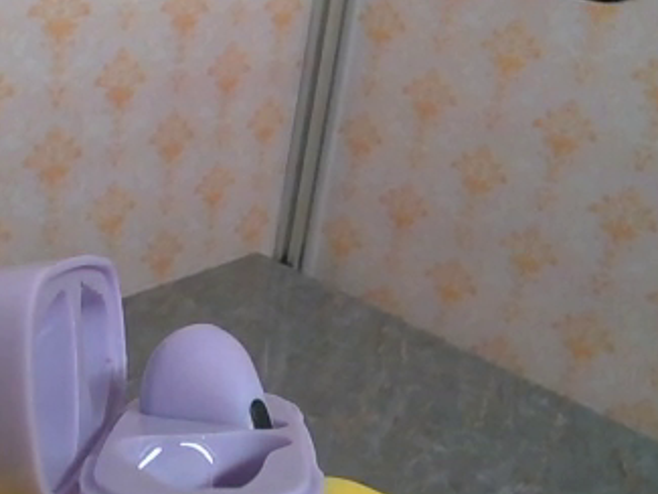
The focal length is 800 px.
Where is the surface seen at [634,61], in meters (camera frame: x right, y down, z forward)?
(0.258, -0.160, 0.732)

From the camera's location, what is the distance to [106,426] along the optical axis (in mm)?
79

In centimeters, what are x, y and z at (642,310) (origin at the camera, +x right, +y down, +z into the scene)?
(27.8, 5.7, 77.5)

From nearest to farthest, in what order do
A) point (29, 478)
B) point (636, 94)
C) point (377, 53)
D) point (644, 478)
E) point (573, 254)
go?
point (29, 478)
point (644, 478)
point (636, 94)
point (573, 254)
point (377, 53)

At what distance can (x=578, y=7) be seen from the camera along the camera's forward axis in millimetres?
746

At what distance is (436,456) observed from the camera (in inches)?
25.37

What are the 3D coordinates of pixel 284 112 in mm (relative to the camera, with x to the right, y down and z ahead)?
(-52, -151, 898)

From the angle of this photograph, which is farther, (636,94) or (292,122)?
(292,122)

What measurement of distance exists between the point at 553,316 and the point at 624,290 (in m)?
0.072

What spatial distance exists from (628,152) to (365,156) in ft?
0.891

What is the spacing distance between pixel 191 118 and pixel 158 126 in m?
0.044

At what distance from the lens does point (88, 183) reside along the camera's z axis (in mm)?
695

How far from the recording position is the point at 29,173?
2.094 ft

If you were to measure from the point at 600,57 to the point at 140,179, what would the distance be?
428 mm

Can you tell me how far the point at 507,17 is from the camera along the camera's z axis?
0.779 meters

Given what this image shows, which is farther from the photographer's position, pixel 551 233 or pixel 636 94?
pixel 551 233

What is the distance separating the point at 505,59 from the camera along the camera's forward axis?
0.793 m

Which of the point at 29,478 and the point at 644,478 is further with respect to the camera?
the point at 644,478

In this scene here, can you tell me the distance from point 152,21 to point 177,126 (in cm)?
11.1

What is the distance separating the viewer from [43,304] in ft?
0.212

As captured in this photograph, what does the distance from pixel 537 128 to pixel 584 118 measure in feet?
0.141

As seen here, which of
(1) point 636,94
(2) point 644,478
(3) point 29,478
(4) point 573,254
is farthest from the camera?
(4) point 573,254

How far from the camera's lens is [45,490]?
5.9cm
